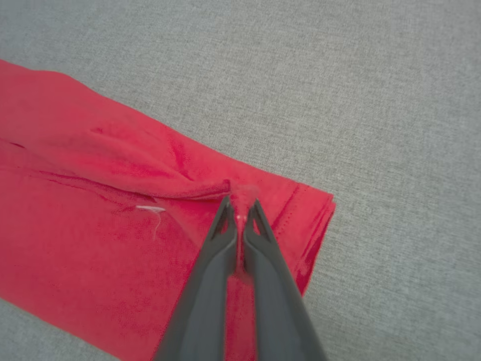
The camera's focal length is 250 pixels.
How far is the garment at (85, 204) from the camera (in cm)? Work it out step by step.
Physical size ≈ 14.9 cm
Endpoints: (36, 315), (129, 107)
Size in pixels = √((129 − 36)² + (315 − 107)²) = 228 px
Depth = focal length × physical size ÷ size in pixels = 250 × 14.9 ÷ 228 = 16.3 cm
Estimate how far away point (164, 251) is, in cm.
14.9
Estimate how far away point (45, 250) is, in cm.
15.9
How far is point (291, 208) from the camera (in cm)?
13.8
